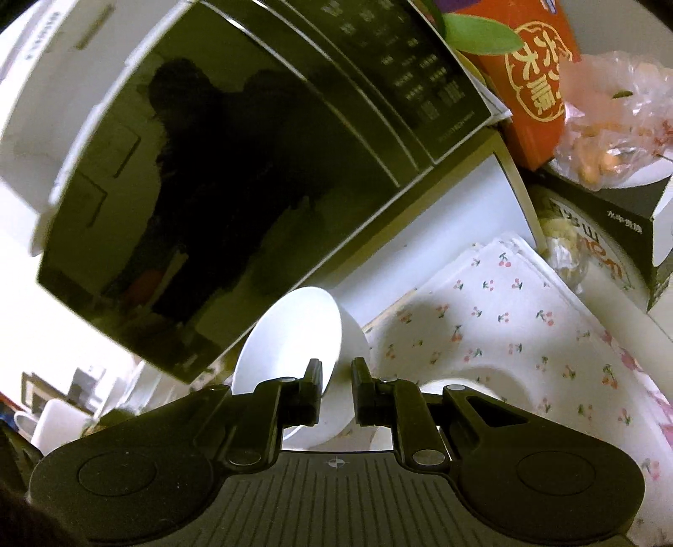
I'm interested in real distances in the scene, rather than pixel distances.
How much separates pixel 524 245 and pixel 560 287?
0.069 metres

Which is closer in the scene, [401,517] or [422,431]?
[401,517]

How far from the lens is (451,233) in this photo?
0.323 meters

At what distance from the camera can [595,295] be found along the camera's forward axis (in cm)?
43.0

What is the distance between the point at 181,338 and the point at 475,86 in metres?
0.359

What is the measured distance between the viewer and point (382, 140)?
0.699 ft

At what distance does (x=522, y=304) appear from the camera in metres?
0.236

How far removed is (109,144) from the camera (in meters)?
0.174

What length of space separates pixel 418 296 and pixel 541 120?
1.120 feet

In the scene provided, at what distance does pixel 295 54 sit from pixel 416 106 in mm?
96

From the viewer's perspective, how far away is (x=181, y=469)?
4.8cm

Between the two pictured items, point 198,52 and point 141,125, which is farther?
point 141,125

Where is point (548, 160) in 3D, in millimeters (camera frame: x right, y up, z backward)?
(332, 209, -391)

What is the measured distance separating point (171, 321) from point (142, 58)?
0.240 meters

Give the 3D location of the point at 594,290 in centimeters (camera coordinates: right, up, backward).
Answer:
(46.0, 0.1, -43.5)

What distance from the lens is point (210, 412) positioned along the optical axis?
0.238 ft

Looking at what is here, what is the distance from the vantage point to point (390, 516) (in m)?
0.041

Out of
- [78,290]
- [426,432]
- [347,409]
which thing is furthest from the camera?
[78,290]

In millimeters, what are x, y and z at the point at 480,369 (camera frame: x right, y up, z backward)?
(115, -65, -236)

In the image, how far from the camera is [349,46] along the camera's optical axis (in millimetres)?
167

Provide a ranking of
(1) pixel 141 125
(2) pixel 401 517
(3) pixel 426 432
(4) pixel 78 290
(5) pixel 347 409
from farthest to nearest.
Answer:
(4) pixel 78 290 > (1) pixel 141 125 > (5) pixel 347 409 > (3) pixel 426 432 > (2) pixel 401 517

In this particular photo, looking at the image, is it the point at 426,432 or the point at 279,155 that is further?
the point at 279,155

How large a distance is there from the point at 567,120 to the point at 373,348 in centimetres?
41.7
